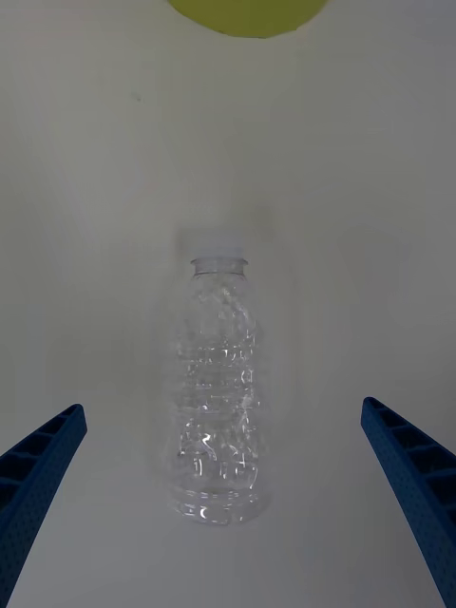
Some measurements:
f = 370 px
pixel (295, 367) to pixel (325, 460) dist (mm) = 66
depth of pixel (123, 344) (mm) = 239
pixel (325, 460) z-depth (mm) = 251
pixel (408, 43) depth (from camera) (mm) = 294
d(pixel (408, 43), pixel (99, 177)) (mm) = 264
